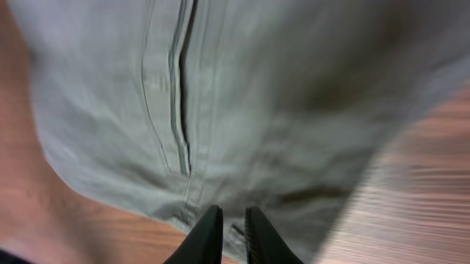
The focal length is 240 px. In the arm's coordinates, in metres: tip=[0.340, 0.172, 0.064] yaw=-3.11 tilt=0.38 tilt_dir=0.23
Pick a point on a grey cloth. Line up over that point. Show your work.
Grey cloth: at (245, 125)
Spot straight below the gripper: (274, 135)
Error right in the picture ~ -0.020 m
Error up in the picture ~ 0.004 m
Picture right, in the arm's axes = (cos(yaw), sin(yaw)) = (cos(-3.11), sin(-3.11)) = (-1.000, -0.032)
Picture up, in the arm's axes = (-sin(yaw), cos(yaw)) = (0.032, -1.000)
Move = error right * picture right + error up * picture up = -0.020 * (-1.000, -0.032) + 0.004 * (0.032, -1.000) = (0.020, -0.003) m
Goal = tip + move = (0.340, 0.172) + (0.020, -0.003) = (0.360, 0.169) m
Length of the move = sqrt(0.020**2 + (-0.003)**2) = 0.02022 m
Already lined up (within 0.02 m)? 0.02022 >= 0.02, so no
